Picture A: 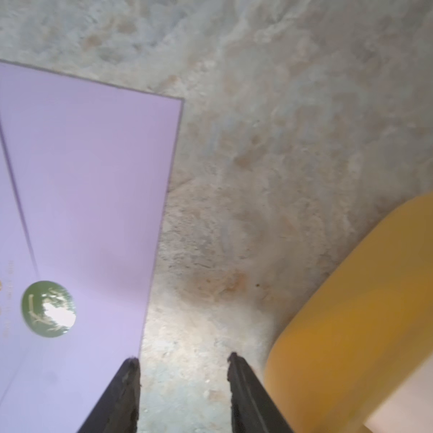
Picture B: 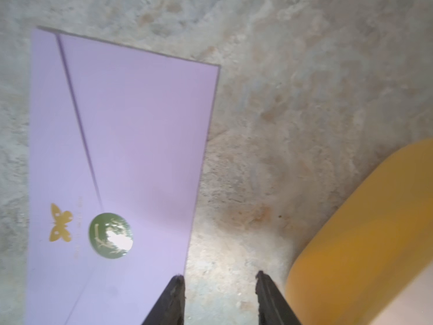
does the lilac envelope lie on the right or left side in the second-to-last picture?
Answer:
Left.
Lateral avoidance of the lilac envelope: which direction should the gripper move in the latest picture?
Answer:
Right.
